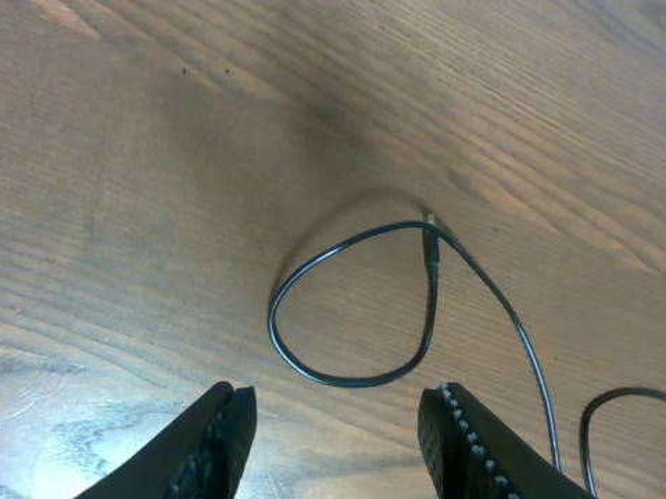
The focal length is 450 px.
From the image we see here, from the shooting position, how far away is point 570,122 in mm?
360

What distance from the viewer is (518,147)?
13.46 inches

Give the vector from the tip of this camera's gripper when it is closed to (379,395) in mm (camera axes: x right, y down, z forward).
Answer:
(29, 59, 189)

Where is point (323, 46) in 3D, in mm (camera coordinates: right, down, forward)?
(-6, -139, 308)

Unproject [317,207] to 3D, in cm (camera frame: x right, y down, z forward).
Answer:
(-1.0, -2.7, 29.0)

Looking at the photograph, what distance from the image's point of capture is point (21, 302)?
23.8cm

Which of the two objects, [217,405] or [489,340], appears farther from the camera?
[489,340]

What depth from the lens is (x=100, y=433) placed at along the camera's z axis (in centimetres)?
23.9

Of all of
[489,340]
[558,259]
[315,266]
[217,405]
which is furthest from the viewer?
[558,259]

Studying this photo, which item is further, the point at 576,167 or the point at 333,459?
the point at 576,167

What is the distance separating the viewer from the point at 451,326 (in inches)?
12.01

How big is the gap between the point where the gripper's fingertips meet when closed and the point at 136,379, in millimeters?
191

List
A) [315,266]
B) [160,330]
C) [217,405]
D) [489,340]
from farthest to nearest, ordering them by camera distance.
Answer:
1. [489,340]
2. [315,266]
3. [160,330]
4. [217,405]

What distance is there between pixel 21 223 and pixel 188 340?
4.26 inches

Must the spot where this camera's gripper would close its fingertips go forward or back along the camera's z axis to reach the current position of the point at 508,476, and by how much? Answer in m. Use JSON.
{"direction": "back", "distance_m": 0.036}

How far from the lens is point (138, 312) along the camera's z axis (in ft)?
0.829

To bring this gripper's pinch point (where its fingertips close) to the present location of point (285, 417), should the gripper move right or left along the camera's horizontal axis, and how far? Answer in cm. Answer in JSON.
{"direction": "left", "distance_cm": 2.9}

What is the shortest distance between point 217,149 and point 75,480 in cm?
19.7

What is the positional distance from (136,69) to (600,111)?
0.356 m

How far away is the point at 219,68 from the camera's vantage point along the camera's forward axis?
0.285 m

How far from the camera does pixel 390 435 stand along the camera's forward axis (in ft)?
0.928

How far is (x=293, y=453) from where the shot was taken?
26.5 centimetres

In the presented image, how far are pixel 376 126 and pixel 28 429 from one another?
26.9 centimetres

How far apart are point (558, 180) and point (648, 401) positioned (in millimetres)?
186

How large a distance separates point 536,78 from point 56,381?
390mm

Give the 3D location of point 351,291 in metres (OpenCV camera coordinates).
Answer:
(0.012, 0.027, 0.289)

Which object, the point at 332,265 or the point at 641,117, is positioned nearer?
the point at 332,265
